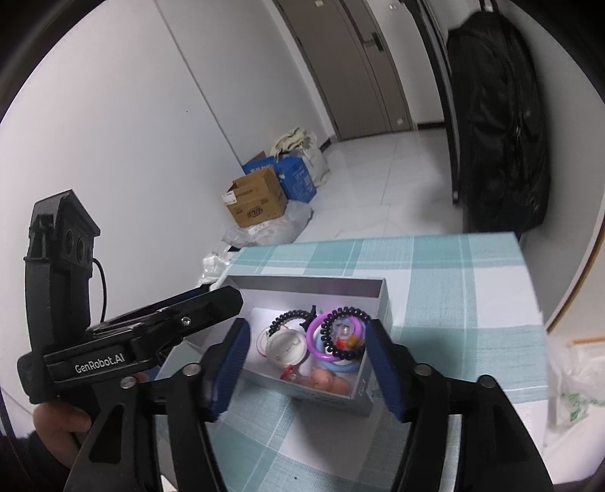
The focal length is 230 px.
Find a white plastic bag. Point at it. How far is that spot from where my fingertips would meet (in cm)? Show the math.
Where the fingertips would meet: at (310, 326), depth ≈ 12.9 cm
White plastic bag: at (282, 229), depth ≈ 110.8 cm
Forward = object depth − fingertip depth = 110.8 − 12.9 = 97.9 cm
Right of the fingertips ≈ -12.7 cm
Down from the fingertips ≈ -19.2 cm
Straight-line distance = √(forward² + right² + down²) = √(97.9² + (-12.7)² + (-19.2)²) = 100.6 cm
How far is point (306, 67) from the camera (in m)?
1.743
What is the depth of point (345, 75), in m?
1.738
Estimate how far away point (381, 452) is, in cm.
12.5
